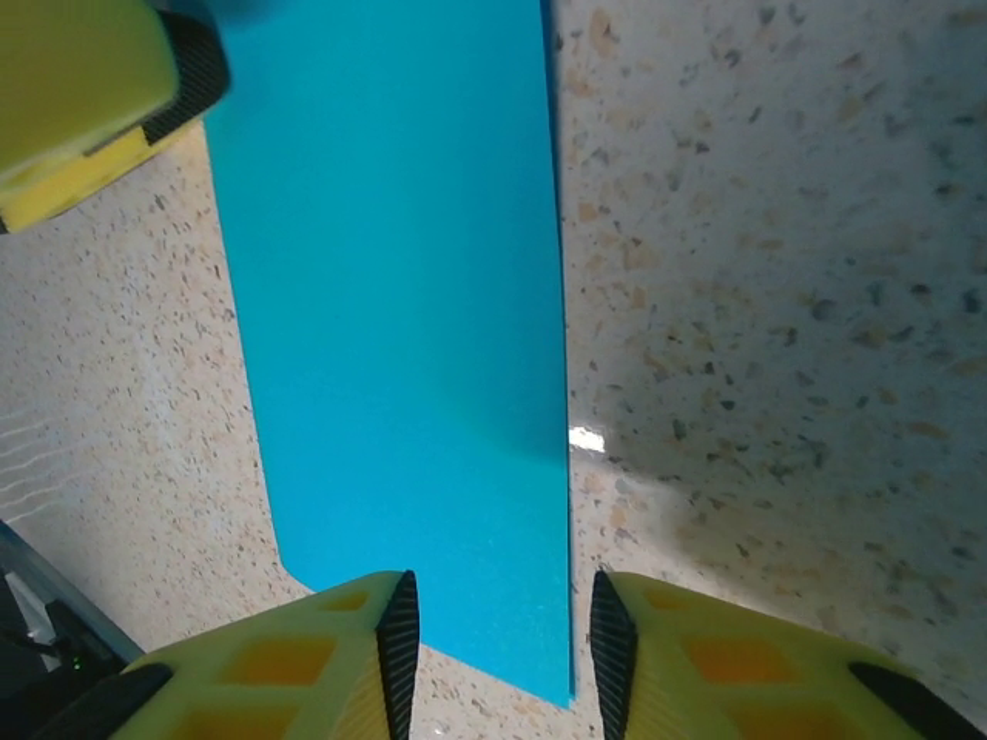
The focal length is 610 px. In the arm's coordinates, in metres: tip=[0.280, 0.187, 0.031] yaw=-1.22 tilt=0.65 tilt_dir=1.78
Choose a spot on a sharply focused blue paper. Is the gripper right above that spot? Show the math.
Sharply focused blue paper: pixel (381, 137)
Spot straight below the gripper: (582, 526)
Error right in the picture: about -0.044 m
Error up in the picture: about 0.067 m
Picture right, in the arm's axes = (cos(yaw), sin(yaw)) = (cos(-1.22), sin(-1.22)) = (0.344, -0.939)
Picture up, in the arm's axes = (-sin(yaw), cos(yaw)) = (0.939, 0.344)
Move = error right * picture right + error up * picture up = -0.044 * (0.344, -0.939) + 0.067 * (0.939, 0.344) = (0.048, 0.064) m
New position = tip + move = (0.280, 0.187) + (0.048, 0.064) = (0.328, 0.251) m
Length of the move = sqrt(0.048^2 + 0.064^2) = 0.080 m
Lined up (within 0.02 m)? 0.080 >= 0.02, so no
